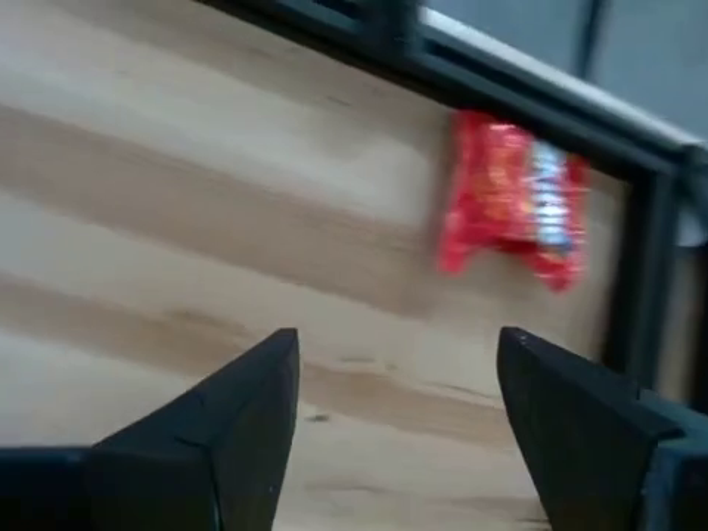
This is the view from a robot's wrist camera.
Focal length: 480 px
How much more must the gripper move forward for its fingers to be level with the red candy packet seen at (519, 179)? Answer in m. 0.11 m.
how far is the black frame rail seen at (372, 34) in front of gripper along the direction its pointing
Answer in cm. 12 cm.
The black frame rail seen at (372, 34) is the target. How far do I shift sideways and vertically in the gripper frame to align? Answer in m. 0.01 m left, 0.08 m up.
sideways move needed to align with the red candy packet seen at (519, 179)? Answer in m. 0.06 m right.
